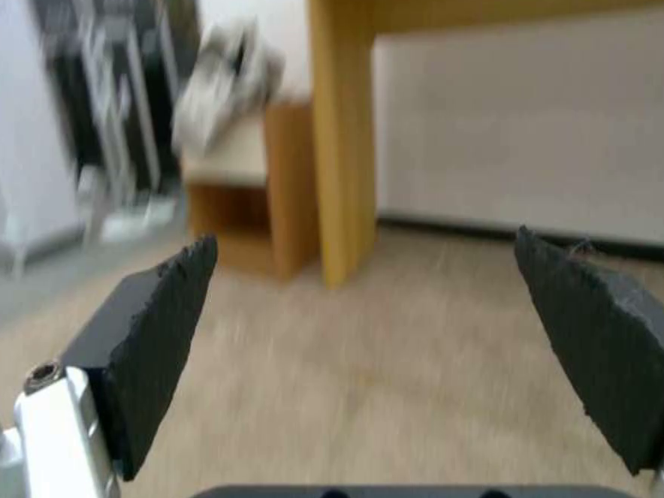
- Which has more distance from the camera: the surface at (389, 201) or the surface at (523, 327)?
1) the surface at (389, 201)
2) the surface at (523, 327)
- 1
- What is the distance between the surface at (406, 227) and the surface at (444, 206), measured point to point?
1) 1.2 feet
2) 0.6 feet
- 2
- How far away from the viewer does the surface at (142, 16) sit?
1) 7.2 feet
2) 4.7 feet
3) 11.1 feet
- 1
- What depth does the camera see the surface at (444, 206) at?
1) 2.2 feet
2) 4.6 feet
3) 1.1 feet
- 2
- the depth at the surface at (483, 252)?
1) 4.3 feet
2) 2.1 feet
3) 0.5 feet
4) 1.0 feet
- 1
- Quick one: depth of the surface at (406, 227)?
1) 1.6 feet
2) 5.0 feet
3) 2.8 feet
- 2
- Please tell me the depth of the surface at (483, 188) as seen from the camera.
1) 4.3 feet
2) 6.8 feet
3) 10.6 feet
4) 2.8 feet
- 1
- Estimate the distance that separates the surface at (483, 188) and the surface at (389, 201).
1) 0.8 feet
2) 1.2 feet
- 2
